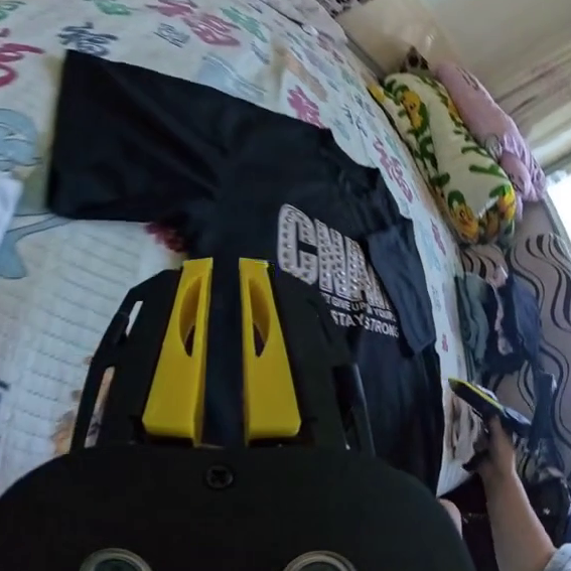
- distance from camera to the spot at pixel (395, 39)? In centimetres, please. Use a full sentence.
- The spot at pixel (395, 39) has a depth from the camera of 147.3 cm.
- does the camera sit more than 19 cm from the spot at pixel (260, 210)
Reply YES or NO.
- YES.
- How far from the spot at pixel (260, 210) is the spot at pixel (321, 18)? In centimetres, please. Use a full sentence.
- The actual distance between the spot at pixel (321, 18) and the spot at pixel (260, 210) is close to 148.7 cm.
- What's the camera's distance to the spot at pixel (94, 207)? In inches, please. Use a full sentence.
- The camera is separated from the spot at pixel (94, 207) by 8.0 in.
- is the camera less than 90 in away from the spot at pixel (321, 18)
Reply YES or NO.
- YES.
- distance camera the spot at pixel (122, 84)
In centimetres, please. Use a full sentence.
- The spot at pixel (122, 84) lies at roughly 24.5 cm from the camera.
